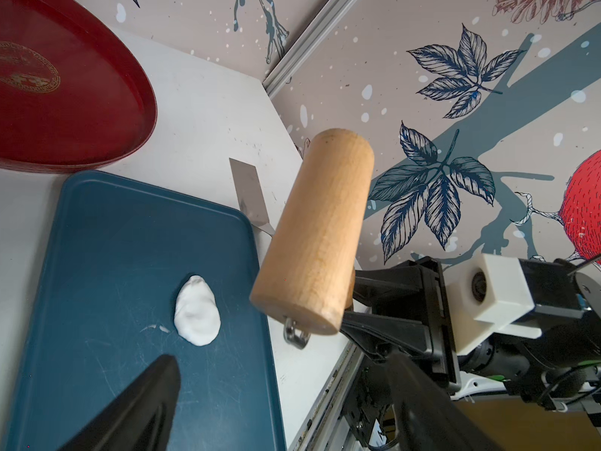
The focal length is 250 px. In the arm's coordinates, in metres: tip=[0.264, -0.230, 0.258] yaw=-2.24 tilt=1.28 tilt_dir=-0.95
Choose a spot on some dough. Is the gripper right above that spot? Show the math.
Dough: at (197, 310)
Where the gripper would land: (105, 415)
Offset right in the image ~ 0.058 m
Offset up in the image ~ 0.102 m
Image right, in the arm's axes = (cos(yaw), sin(yaw)) = (cos(-2.24), sin(-2.24)) = (-0.620, -0.784)
Image up, in the arm's axes = (-sin(yaw), cos(yaw)) = (0.784, -0.620)
Move = offset right * image right + offset up * image up = 0.058 * (-0.620, -0.784) + 0.102 * (0.784, -0.620) = (0.044, -0.109) m
Goal = tip + move = (0.264, -0.230) + (0.044, -0.109) = (0.308, -0.339) m
Distance to move = sqrt(0.044**2 + (-0.109)**2) = 0.118 m
Lined up (within 0.02 m)? 0.118 >= 0.02, so no
